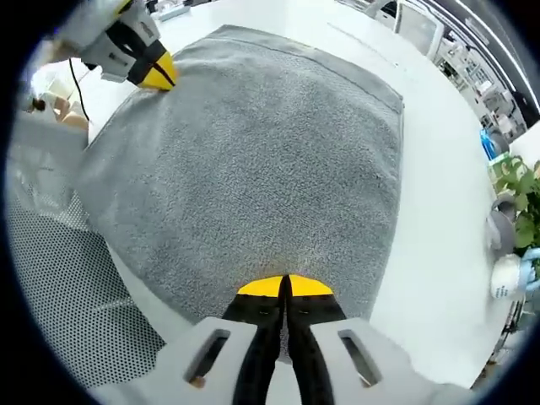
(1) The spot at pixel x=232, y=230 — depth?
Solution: 4.8 in.
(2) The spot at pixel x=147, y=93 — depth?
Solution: 6.0 in.
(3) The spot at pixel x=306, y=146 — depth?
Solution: 5.8 in.
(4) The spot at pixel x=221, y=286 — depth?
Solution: 4.3 in.
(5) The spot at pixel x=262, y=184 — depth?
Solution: 5.3 in.
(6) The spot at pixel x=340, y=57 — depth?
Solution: 8.6 in.
